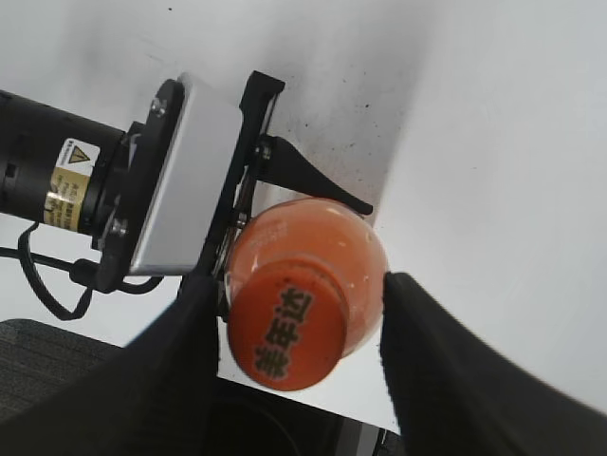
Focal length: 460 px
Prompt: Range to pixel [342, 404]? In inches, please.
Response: 15.9 in

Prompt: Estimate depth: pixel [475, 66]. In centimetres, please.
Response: 36.2 cm

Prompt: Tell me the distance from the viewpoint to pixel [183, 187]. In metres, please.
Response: 0.188 m

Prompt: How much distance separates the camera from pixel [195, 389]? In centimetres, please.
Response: 9.8 cm

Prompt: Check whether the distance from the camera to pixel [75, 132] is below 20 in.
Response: yep

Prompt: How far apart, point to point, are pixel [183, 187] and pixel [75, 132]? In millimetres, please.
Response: 102 mm

